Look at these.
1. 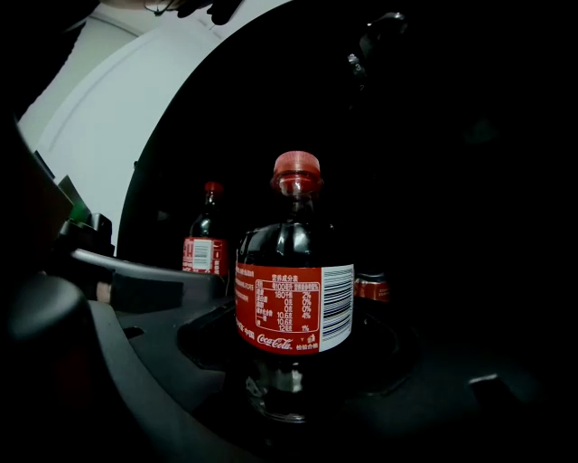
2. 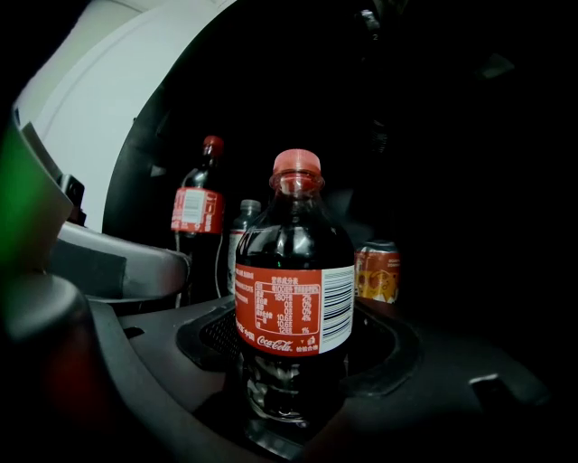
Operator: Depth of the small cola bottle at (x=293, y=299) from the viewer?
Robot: 4.9 cm.
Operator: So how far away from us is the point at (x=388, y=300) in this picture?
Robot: 11.9 cm.
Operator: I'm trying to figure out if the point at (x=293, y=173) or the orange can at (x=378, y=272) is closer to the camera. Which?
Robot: The point at (x=293, y=173).
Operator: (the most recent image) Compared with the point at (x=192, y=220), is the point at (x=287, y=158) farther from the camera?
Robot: Nope.
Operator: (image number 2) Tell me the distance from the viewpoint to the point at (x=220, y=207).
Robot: 15.1 cm.
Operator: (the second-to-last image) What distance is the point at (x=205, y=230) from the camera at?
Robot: 15.5 cm.
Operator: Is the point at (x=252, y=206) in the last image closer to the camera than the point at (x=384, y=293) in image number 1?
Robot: Nope.
